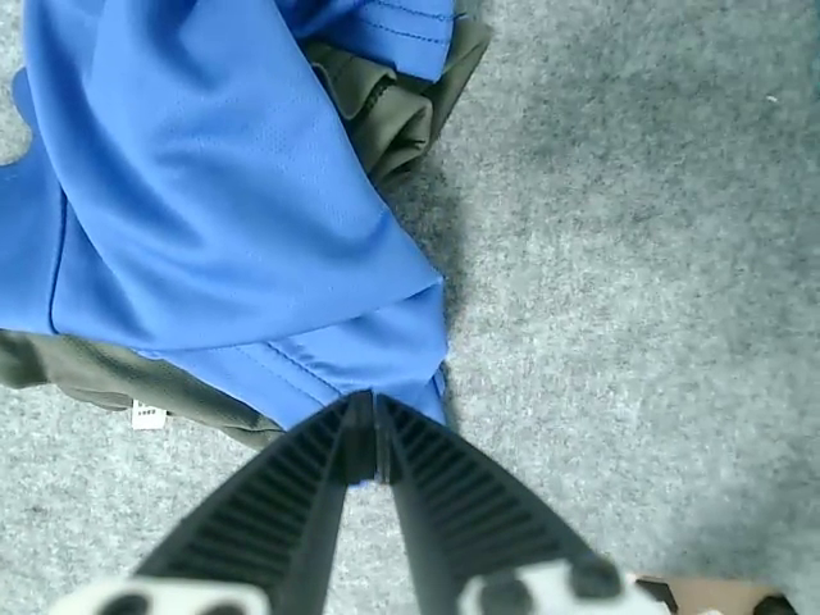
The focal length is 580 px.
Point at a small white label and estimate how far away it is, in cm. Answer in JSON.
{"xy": [146, 417], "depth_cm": 24.4}
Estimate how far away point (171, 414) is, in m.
0.25
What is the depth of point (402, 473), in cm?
10.5
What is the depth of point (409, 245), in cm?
18.7
